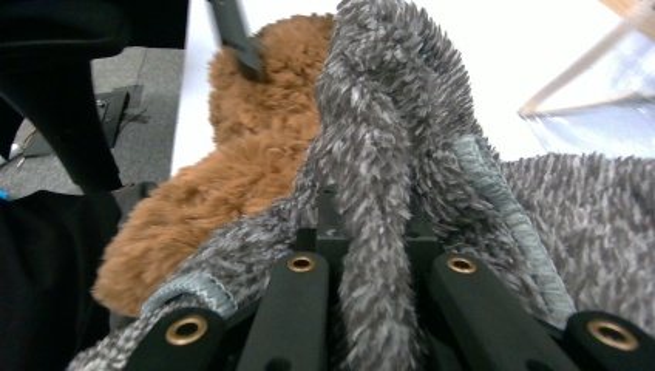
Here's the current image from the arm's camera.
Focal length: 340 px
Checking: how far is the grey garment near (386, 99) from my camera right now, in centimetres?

It's about 9 cm away.

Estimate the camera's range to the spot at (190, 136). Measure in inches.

It's roughly 11 in from the lens.

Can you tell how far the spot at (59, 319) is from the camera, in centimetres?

It's about 26 cm away.

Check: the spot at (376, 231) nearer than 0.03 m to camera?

nope

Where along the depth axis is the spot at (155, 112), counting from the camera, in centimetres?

Depth: 129 cm.

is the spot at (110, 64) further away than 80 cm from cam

yep

